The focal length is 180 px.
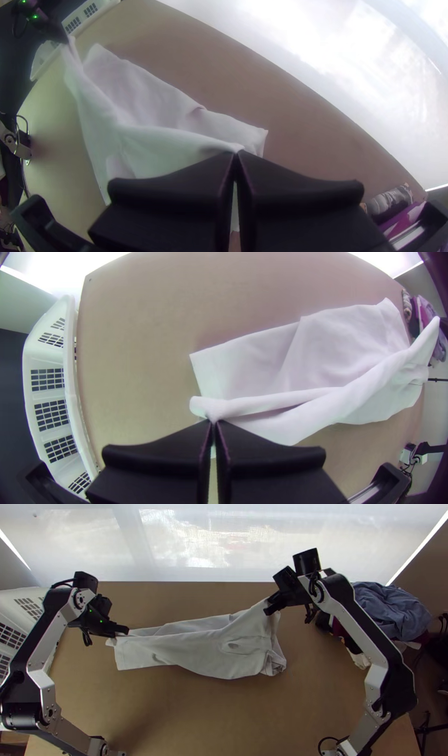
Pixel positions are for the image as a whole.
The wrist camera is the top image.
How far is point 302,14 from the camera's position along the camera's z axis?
1.386 ft

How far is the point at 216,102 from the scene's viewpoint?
1.105ft

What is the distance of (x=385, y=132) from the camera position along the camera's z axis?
444mm

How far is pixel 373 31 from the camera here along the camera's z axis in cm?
29.4

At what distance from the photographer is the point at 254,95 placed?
338mm

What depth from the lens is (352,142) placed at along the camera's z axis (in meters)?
0.291

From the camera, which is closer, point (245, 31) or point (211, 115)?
point (211, 115)

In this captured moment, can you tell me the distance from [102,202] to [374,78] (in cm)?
72.7

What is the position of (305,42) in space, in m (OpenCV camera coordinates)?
(0.252, -0.256, 0.481)

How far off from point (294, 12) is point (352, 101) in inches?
13.50

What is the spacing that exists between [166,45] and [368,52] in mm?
530

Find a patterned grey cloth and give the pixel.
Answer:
(390, 201)

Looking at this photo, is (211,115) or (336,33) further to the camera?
(336,33)

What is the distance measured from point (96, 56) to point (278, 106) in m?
0.503

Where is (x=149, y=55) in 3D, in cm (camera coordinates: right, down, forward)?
(-18.4, -16.6, 39.3)

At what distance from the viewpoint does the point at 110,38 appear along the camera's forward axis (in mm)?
436

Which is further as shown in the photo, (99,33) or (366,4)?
(99,33)

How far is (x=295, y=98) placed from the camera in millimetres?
332
